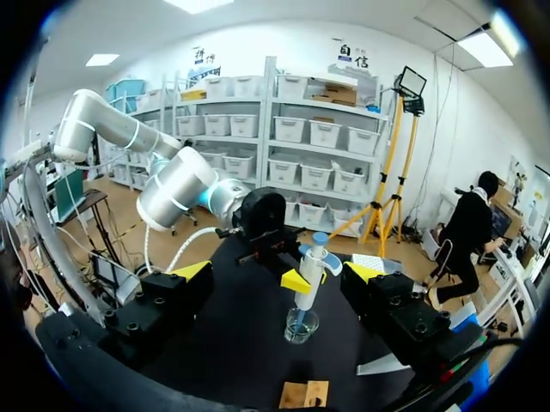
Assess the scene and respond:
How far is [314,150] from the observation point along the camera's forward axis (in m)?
1.60

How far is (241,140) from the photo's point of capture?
170.5cm

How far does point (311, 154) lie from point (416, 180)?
1.45 meters

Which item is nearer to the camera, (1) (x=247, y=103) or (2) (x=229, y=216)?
(2) (x=229, y=216)

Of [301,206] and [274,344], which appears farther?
[301,206]

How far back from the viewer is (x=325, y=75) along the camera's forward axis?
1335 millimetres

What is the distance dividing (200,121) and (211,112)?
0.43 m

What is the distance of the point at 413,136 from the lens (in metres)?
1.33

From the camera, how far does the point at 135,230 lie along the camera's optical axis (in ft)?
5.42

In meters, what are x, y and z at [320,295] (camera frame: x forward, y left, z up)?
(0.449, -0.116, -0.267)

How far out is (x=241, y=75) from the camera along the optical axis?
6.114 feet

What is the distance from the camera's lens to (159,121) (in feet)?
6.06

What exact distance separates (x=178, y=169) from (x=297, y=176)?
5.390ft

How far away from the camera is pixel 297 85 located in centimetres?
139.2

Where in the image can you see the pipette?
[311,273]

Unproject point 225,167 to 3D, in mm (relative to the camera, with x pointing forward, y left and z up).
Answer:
(1810, 551, 340)

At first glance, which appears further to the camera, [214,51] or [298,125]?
[214,51]

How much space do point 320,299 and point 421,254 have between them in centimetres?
210.4
